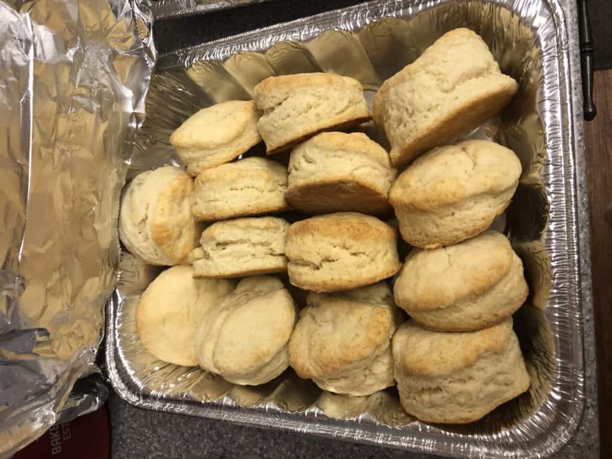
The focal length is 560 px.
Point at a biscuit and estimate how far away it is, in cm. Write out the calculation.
Pixel: (441, 95)
Edge pixels: (387, 135), (492, 56)
Size in the image = √((492 − 387)² + (135 − 56)²) = 131 px
True size ≈ 8.1 cm
Depth = focal length × true size ÷ size in the image = 560 × 8.1 ÷ 131 = 34.6 cm
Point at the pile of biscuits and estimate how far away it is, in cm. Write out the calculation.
Pixel: (342, 236)
Edge pixels: (125, 246), (502, 233)
Size in the image = √((502 − 125)² + (246 − 233)²) = 377 px
True size ≈ 24.7 cm
Depth = focal length × true size ÷ size in the image = 560 × 24.7 ÷ 377 = 36.7 cm
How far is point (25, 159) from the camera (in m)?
0.371
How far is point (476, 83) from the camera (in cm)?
33.6
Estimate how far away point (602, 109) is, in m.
0.455
